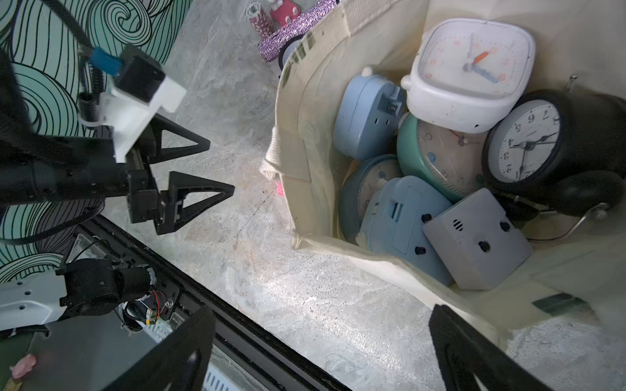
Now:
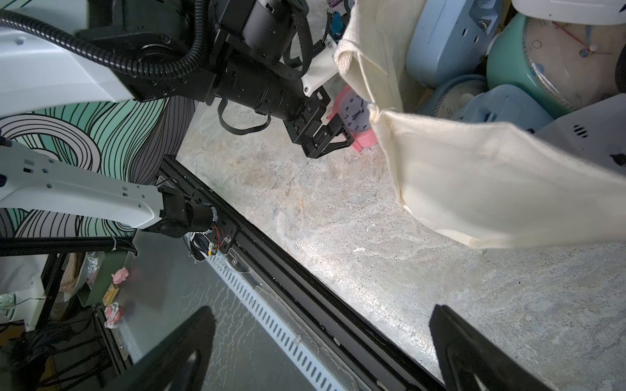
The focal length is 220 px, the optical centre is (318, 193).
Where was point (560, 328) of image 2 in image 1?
hidden
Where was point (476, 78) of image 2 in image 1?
[390, 158]
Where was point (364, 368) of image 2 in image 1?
out of view
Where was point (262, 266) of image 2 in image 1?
[212, 328]
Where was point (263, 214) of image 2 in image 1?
[209, 270]
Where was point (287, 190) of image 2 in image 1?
[235, 243]
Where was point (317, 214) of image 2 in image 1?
[267, 266]
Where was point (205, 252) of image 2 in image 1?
[143, 321]
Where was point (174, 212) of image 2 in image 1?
[98, 287]
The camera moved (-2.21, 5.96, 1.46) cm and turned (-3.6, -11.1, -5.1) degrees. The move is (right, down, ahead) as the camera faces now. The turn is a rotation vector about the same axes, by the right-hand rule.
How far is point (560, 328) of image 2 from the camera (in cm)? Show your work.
Same point in image 1: hidden, so can't triangulate
Depth ≈ 25.9 cm
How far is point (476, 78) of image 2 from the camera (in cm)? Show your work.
Same point in image 1: (390, 158)
Lens distortion: small, but non-square pixels can throw off triangulation
Depth ≈ 21.4 cm
